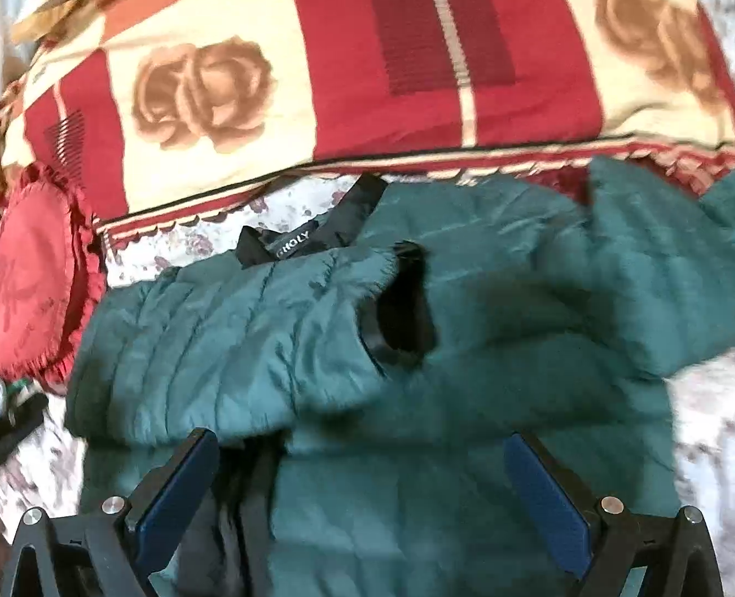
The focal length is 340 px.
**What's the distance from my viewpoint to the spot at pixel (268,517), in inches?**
5.4 inches, roughly.

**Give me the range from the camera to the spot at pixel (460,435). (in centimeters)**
The depth is 14.0 centimeters.

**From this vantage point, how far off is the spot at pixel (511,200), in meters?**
Its depth is about 0.227 meters.

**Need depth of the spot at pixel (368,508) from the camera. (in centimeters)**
About 12.9 centimeters.

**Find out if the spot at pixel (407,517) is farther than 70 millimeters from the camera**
yes

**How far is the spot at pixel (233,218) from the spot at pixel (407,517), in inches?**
~13.3 inches

